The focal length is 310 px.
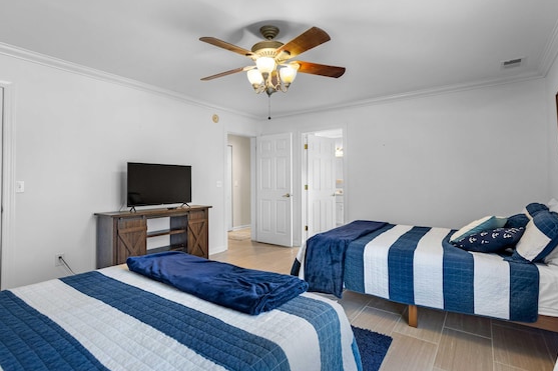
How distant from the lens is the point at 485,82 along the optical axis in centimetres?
381

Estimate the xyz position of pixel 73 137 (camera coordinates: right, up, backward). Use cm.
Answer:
(-224, 53, -331)

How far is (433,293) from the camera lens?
8.04ft

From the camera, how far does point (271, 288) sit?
1486 millimetres

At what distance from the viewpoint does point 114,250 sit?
330 centimetres

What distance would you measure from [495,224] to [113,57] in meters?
3.88

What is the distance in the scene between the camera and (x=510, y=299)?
2.20 meters

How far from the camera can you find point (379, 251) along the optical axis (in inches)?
107

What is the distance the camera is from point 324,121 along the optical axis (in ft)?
16.9

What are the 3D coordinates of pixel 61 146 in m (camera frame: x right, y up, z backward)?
(-2.31, 0.42, -3.23)

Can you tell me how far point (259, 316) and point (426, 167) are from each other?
3.74 meters

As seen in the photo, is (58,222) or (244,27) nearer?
(244,27)

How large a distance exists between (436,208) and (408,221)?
41 centimetres

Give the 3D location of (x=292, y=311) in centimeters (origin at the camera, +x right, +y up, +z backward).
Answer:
(6, -56, -139)

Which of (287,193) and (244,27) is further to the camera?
(287,193)

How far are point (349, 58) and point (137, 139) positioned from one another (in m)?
2.74

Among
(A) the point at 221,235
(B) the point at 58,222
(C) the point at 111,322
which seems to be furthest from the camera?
(A) the point at 221,235

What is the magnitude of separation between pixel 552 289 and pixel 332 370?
1.75 meters

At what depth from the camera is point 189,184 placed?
432 centimetres

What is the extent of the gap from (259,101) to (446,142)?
8.80 feet

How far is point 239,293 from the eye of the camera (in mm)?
1414

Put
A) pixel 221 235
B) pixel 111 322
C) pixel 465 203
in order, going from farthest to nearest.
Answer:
pixel 221 235
pixel 465 203
pixel 111 322

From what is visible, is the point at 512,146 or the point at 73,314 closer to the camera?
the point at 73,314
